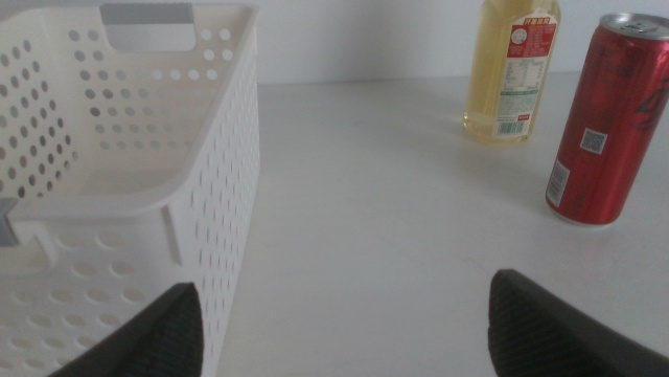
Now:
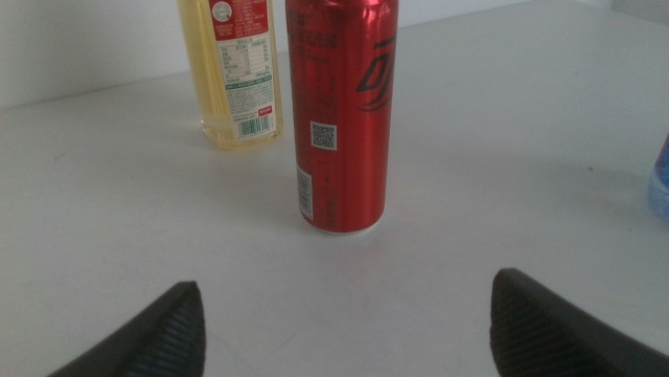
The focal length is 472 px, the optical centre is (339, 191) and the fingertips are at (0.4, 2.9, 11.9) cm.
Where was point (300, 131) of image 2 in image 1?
[571, 134]
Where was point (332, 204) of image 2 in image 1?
[581, 197]
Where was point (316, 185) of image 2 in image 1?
[572, 179]
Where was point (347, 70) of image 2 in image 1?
[632, 95]
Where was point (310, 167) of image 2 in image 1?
[572, 163]
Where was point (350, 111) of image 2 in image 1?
[623, 126]
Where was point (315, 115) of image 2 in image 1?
[591, 124]
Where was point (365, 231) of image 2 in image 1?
[599, 228]
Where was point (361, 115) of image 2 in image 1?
[631, 131]
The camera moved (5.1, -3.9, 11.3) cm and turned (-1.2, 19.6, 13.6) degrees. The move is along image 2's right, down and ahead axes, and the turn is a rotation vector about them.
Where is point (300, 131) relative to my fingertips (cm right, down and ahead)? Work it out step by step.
In image 1: (571, 134)
Lens distortion: small
With the camera's turn undone = (571, 134) rotated by (1.2, -19.6, -13.6) degrees = (377, 99)
Parallax in x = 377 - 300 = 77 px
Pixels from centre = 377 - 339 = 38 px
Depth = (focal length · move right - pixels from centre · move ahead) / parallax = (472 · 5.1 - 38 · 11.3) / 77 = (2407.2 - 429.4) / 77 = 1977.8 / 77 = 25.7 cm
Right of the camera = (x - centre x) · depth / focal length = (300 - 339) · 25.7 / 472 = -2.1 cm
Down from the camera = (y - centre y) · depth / focal length = (131 - 191) · 25.7 / 472 = -3.3 cm
Offset = (right, down, depth) - fingertips = (-2.1, -3.3, 25.7) - (0.4, 2.9, 11.9) = (-2.5, -6.2, 13.8) cm
Would closing now pinch that exact spot? no
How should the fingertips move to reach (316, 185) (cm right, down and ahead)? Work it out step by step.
In image 1: (572, 179)
Lens distortion: small
With the camera's turn undone = (572, 179) rotated by (1.2, -19.6, -13.6) degrees = (386, 139)
Parallax in x = 386 - 316 = 70 px
Pixels from centre = 386 - 339 = 47 px
Depth = (focal length · move right - pixels from centre · move ahead) / parallax = (472 · 5.1 - 47 · 11.3) / 70 = (2407.2 - 531.1) / 70 = 1876.1 / 70 = 26.8 cm
Right of the camera = (x - centre x) · depth / focal length = (316 - 339) · 26.8 / 472 = -1.3 cm
Down from the camera = (y - centre y) · depth / focal length = (185 - 191) · 26.8 / 472 = -0.3 cm
Offset = (right, down, depth) - fingertips = (-1.3, -0.3, 26.8) - (0.4, 2.9, 11.9) = (-1.7, -3.2, 14.9) cm
Would closing now pinch that exact spot? no
